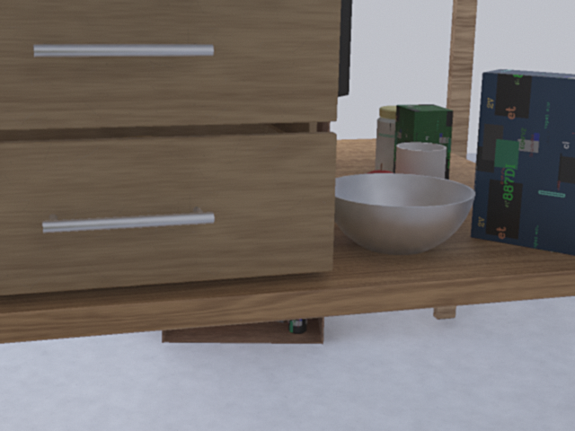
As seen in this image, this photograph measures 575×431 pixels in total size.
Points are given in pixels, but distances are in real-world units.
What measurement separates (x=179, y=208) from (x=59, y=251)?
12.0cm

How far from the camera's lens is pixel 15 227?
2.750 feet

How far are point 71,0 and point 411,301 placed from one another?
17.70 inches

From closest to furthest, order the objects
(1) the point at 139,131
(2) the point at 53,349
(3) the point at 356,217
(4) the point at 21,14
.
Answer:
(4) the point at 21,14 → (3) the point at 356,217 → (1) the point at 139,131 → (2) the point at 53,349

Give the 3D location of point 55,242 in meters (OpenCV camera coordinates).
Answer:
(-0.219, 0.026, 0.852)

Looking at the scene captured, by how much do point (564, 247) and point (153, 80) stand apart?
1.705ft

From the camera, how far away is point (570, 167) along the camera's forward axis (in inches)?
40.45

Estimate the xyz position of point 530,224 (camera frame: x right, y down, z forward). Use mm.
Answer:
(287, 11, 1067)

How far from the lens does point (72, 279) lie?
866 mm

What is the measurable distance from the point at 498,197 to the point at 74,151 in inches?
20.27

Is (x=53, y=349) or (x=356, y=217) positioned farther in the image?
(x=53, y=349)

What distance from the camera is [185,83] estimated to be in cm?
85.1

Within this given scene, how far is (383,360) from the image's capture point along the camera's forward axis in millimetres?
2748

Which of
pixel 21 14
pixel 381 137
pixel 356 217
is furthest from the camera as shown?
pixel 381 137

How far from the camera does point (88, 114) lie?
2.732 feet

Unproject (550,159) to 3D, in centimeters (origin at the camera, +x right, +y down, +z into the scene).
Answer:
(30.2, -6.5, 103.8)

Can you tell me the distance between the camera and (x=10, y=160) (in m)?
0.82

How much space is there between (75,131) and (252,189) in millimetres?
303

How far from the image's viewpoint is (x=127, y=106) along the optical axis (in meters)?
0.84

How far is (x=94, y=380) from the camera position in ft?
8.45

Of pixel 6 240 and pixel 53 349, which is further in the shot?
pixel 53 349

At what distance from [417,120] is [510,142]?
285 mm

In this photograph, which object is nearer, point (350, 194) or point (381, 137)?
point (350, 194)
